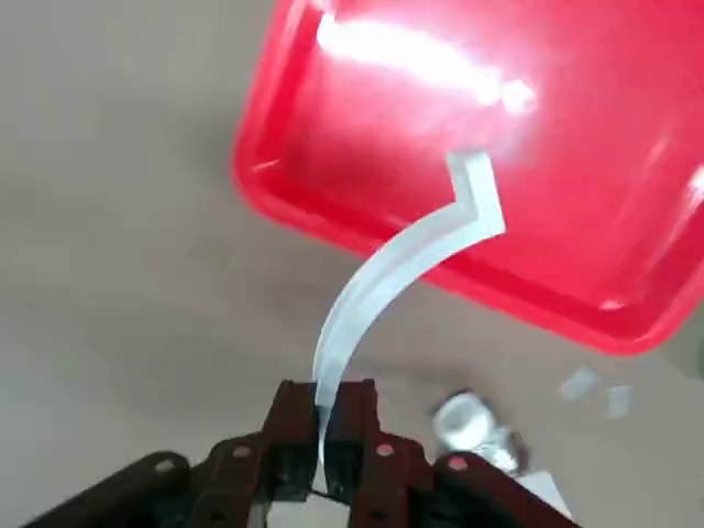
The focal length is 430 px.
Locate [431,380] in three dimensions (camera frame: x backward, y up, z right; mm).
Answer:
(-360, -94, 65)

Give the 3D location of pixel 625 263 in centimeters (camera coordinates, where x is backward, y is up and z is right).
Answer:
(-31.9, 0.4, 20.4)

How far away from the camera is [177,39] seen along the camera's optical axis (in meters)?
0.277

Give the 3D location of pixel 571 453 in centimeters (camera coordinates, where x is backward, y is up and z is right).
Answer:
(-38.2, -16.8, 19.6)

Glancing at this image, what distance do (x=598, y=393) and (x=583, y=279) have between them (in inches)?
4.27

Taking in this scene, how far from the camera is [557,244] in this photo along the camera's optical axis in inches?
12.45

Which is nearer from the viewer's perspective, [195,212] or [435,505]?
[435,505]

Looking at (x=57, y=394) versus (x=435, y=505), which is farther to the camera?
(x=57, y=394)

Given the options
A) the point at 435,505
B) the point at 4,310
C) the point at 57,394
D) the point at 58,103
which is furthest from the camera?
the point at 57,394

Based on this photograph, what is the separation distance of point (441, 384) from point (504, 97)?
22.8cm

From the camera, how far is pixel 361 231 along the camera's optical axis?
299 mm

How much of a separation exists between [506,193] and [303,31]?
173 mm

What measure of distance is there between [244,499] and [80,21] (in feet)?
1.061

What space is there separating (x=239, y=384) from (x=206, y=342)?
47 mm

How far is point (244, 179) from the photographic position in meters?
0.282

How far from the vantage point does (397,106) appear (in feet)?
0.943

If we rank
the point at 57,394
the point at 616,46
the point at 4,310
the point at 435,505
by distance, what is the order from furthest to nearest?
the point at 57,394 > the point at 4,310 > the point at 616,46 > the point at 435,505

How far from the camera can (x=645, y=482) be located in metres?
0.390

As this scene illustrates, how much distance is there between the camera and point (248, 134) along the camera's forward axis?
0.888ft

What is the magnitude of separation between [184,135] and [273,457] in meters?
0.258

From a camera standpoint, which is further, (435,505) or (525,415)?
(525,415)

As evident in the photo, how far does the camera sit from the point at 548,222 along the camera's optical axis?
0.311 meters

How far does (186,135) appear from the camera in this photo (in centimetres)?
29.8
